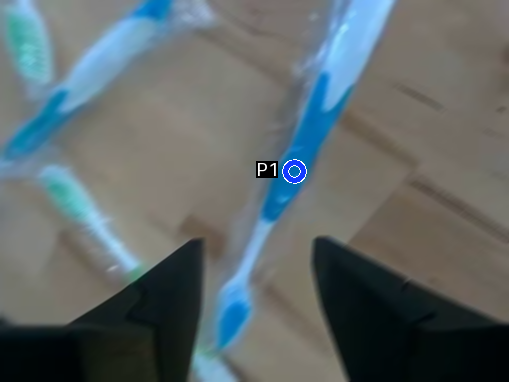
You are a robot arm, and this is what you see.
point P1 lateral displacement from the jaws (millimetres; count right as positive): 14
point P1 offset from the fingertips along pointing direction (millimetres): 32
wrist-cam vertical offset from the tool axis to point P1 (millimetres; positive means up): 16
